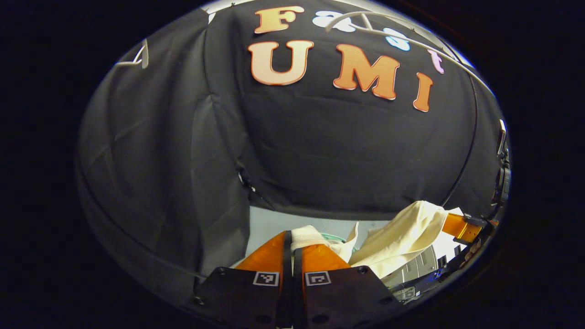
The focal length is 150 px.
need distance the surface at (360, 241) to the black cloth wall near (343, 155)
Somewhere around 79.1 centimetres.
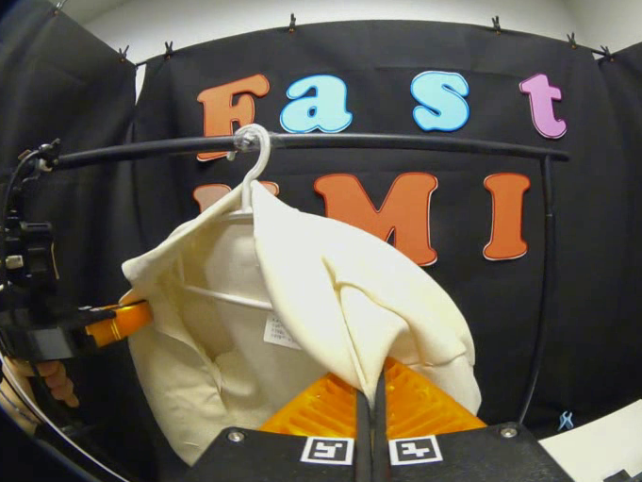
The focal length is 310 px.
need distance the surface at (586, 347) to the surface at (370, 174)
Somewhere around 118.7 centimetres.
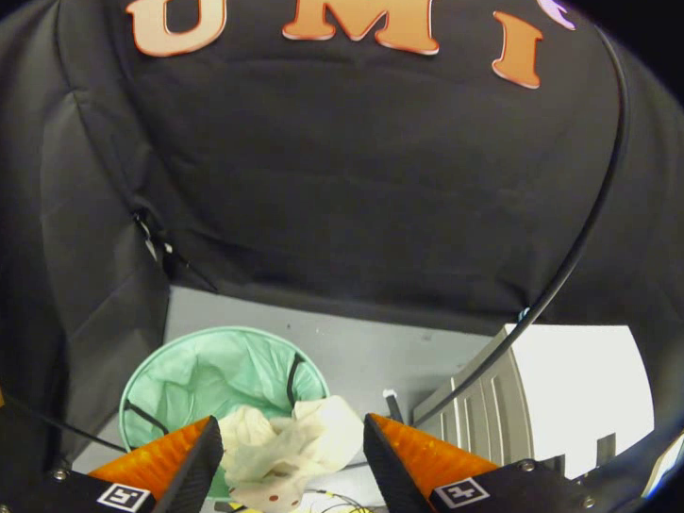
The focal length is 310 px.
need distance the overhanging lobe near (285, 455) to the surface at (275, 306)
Somewhere around 79.2 centimetres.
